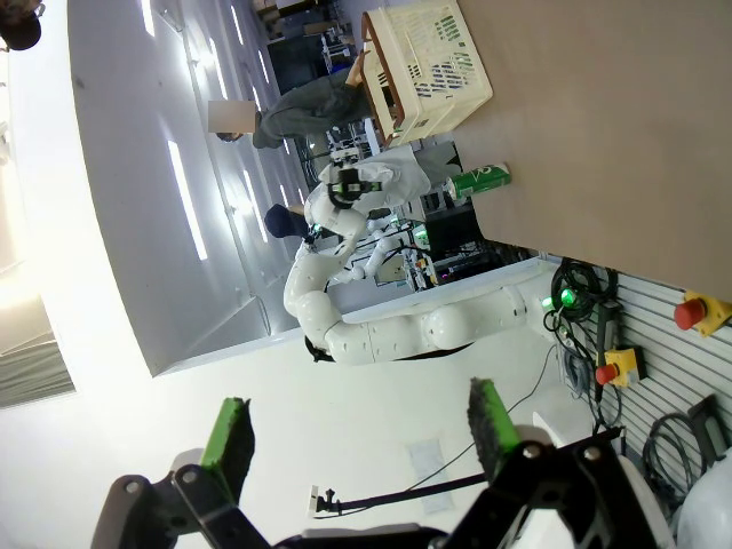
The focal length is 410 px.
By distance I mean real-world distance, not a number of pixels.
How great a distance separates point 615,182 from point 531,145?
0.25m

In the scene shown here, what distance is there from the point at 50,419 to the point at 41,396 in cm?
25.7

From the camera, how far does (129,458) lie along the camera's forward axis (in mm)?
2123

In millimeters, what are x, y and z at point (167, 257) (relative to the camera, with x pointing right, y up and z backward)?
(-1487, 189, -2830)

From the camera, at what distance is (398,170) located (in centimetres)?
201.8

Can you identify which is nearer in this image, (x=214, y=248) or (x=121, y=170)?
(x=121, y=170)

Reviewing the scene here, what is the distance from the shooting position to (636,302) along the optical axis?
27.37 inches

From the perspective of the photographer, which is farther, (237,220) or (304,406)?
(237,220)

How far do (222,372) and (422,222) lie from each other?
74.72 inches

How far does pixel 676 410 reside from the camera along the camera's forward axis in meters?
0.60

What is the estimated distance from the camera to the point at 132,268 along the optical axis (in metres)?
2.33

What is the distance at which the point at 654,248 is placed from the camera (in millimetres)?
434

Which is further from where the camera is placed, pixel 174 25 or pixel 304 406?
pixel 174 25

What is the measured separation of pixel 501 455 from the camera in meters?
0.10

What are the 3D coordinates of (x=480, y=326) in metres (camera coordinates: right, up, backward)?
(0.289, -0.109, -1.007)

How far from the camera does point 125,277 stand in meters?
2.22

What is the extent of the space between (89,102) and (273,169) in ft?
13.52

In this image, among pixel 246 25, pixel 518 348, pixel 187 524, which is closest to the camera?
pixel 187 524

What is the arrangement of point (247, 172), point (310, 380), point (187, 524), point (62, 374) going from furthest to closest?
point (247, 172) → point (62, 374) → point (310, 380) → point (187, 524)

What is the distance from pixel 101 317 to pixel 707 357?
2650mm

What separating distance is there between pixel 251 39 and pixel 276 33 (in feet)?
3.60

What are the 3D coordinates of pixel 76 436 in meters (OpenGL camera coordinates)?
(-1.929, -1.017, -2.117)

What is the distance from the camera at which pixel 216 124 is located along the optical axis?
2189 mm
